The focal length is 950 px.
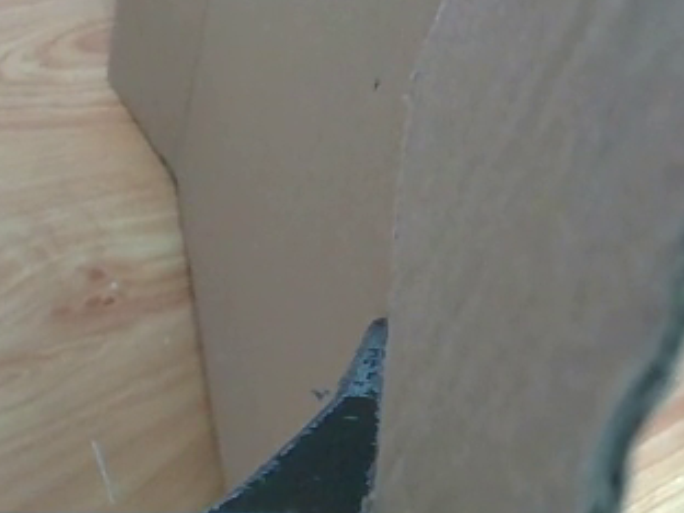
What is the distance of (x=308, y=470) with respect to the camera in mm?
89

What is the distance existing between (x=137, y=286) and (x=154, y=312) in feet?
0.039

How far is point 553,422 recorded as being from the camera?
46 millimetres

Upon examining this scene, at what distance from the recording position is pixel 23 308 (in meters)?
0.344

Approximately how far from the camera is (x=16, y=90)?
37.7 cm

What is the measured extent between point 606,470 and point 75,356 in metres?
0.321

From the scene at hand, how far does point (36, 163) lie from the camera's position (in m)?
0.368

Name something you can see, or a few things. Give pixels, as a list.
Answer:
- cardboard [575,25]

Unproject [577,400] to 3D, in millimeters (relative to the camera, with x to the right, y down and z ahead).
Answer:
(11, 7, 44)

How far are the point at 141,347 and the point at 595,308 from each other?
321 mm

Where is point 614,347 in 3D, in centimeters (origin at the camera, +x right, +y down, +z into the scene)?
(1.3, 0.4, 4.3)

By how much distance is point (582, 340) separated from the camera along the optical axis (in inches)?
1.78

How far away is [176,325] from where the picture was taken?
0.361 m

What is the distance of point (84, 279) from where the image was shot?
356 mm
